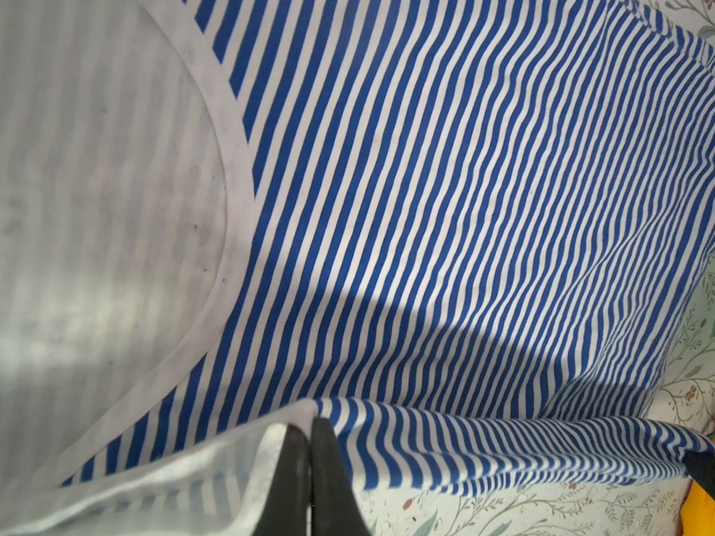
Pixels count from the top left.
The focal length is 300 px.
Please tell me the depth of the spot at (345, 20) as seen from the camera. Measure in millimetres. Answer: 131 millimetres
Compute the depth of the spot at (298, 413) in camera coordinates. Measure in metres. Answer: 0.148 metres
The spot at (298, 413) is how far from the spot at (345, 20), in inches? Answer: 6.8 inches
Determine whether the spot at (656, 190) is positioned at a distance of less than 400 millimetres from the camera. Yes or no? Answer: Yes
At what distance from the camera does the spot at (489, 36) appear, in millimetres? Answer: 162 millimetres
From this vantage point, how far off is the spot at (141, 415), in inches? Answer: 4.8 inches
